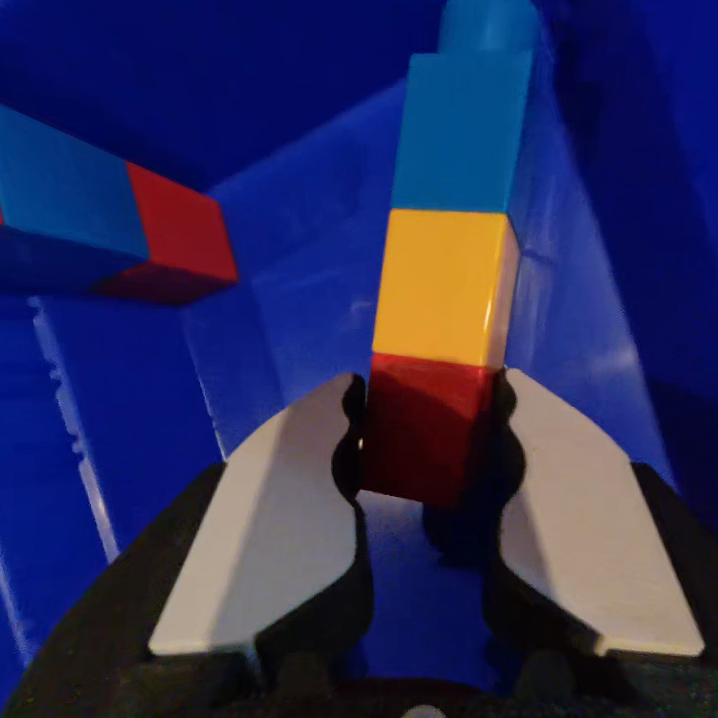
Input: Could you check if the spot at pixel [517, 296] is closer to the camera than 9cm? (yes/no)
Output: No.
